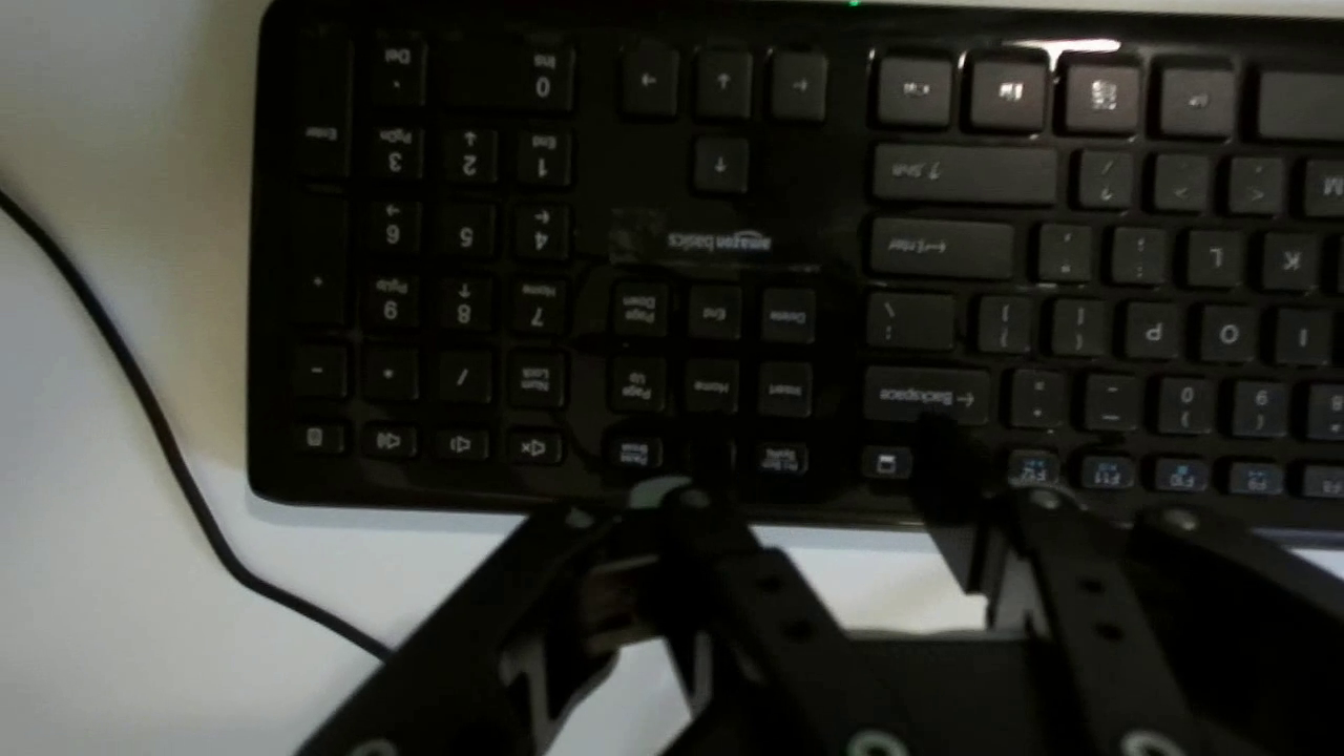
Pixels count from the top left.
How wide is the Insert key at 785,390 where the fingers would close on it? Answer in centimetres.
~1.4 cm
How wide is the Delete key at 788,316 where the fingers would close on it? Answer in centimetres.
~1.3 cm
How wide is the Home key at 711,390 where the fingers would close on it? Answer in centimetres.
~1.4 cm
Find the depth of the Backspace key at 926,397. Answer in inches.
~7.8 in
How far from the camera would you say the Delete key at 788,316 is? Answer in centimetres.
~19.9 cm
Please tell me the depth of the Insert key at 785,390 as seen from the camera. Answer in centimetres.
~20.0 cm
